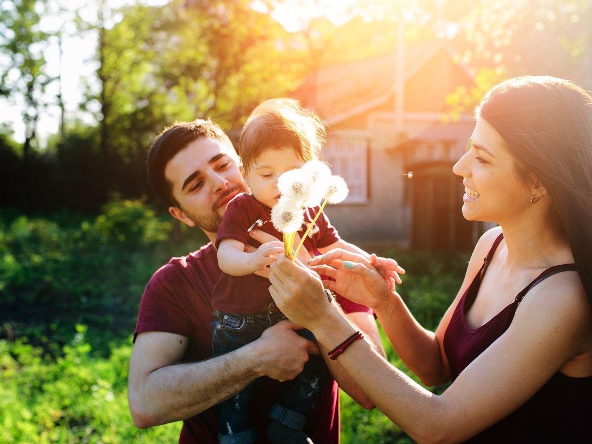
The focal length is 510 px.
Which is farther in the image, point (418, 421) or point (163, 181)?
point (163, 181)

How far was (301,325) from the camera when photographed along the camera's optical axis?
203cm

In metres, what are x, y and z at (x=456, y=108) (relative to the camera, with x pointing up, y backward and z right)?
(2.05, -9.42, 2.89)

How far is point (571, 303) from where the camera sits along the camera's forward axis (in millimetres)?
1841

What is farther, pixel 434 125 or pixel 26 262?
pixel 434 125

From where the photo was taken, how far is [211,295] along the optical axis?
7.89 feet

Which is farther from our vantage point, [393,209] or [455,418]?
[393,209]

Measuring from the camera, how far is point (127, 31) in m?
24.4

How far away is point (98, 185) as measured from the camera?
24.8m

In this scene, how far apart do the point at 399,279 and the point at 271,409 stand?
0.82 m

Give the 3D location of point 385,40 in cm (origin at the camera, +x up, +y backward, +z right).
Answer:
(1017, -2913, 503)

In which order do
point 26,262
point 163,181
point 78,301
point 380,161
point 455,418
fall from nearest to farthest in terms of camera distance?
point 455,418 < point 163,181 < point 78,301 < point 26,262 < point 380,161

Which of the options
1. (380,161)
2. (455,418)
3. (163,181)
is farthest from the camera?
(380,161)

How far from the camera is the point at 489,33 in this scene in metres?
9.66

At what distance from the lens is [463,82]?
59.0 ft

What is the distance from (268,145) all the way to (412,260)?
30.1 ft

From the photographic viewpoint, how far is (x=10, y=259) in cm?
1260

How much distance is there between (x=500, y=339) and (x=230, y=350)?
1112 mm

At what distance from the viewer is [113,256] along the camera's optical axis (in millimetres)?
13021

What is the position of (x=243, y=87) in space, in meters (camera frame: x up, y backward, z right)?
(5.08, -19.35, -2.00)

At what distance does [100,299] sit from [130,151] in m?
16.7

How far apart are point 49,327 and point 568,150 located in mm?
8126

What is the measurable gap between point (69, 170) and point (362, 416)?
23.9 meters
